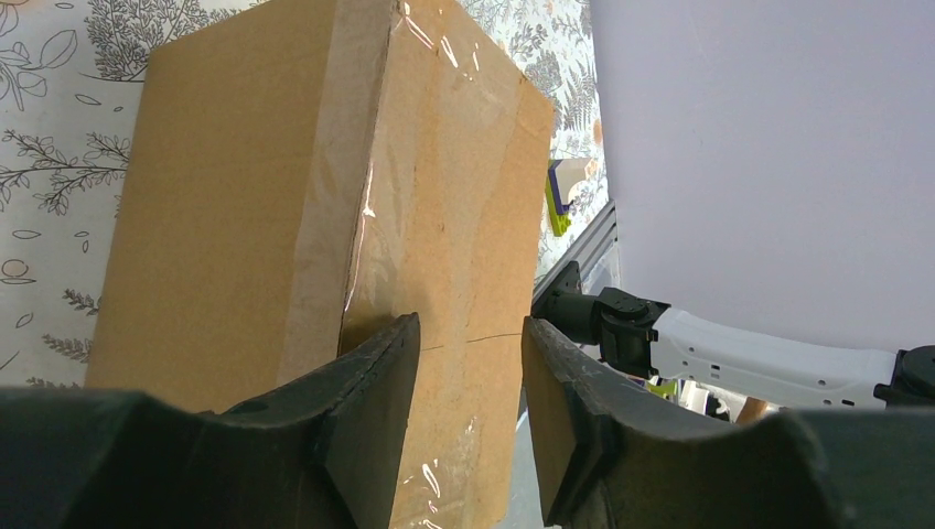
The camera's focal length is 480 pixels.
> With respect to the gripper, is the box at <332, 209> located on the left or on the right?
Left.
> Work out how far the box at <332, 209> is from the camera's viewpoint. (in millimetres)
134 millimeters.
